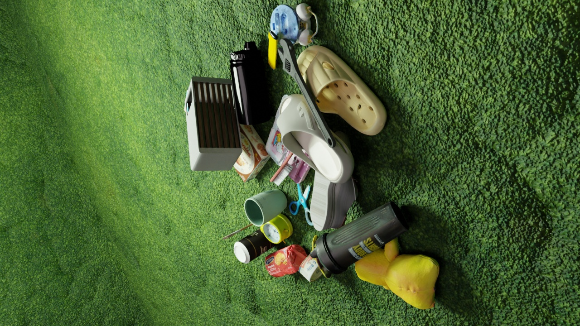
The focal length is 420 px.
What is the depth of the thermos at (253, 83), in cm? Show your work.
Edges: (246, 42), (259, 123)
Actual size across the line of sight ~ 21.2 cm
Size in the image = sqrt((259 - 246)**2 + (123 - 42)**2) = 82 px
Distance from the camera = focal length * actual size / size in the image = 420 * 21.2 / 82 = 108.6 cm
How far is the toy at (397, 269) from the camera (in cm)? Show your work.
Edges: (355, 263), (434, 303)
Actual size across the line of sight ~ 20.0 cm
Size in the image = sqrt((434 - 355)**2 + (303 - 263)**2) = 89 px
Distance from the camera = focal length * actual size / size in the image = 420 * 20.0 / 89 = 94.4 cm
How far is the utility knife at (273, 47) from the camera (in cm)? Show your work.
Edges: (273, 31), (272, 69)
Actual size across the line of sight ~ 8.7 cm
Size in the image = sqrt((273 - 272)**2 + (69 - 31)**2) = 38 px
Distance from the camera = focal length * actual size / size in the image = 420 * 8.7 / 38 = 96.2 cm
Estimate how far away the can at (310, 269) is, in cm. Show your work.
Edges: (303, 260), (319, 277)
Actual size across the line of sight ~ 6.3 cm
Size in the image = sqrt((319 - 303)**2 + (277 - 260)**2) = 23 px
Distance from the camera = focal length * actual size / size in the image = 420 * 6.3 / 23 = 115.0 cm
